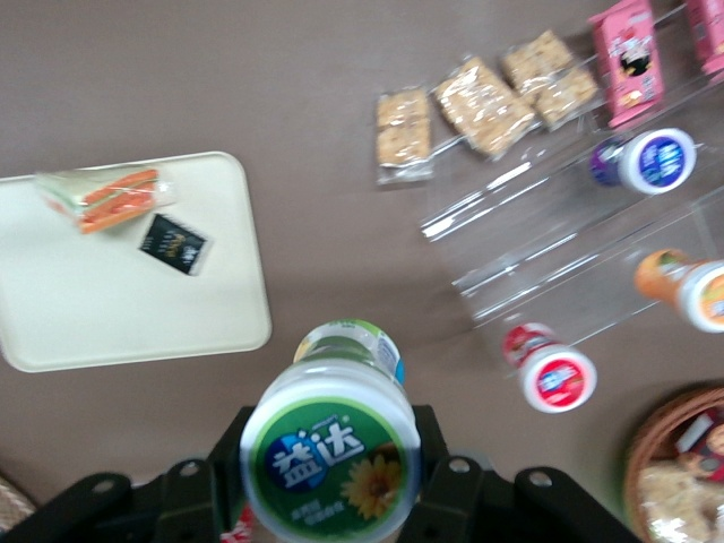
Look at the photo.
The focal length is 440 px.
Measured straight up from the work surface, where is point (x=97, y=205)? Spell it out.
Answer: eight centimetres
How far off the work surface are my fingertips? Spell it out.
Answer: forty-three centimetres
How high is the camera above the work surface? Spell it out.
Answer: fifty-seven centimetres
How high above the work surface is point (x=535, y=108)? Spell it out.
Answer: four centimetres
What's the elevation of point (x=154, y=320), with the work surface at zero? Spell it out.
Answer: zero centimetres
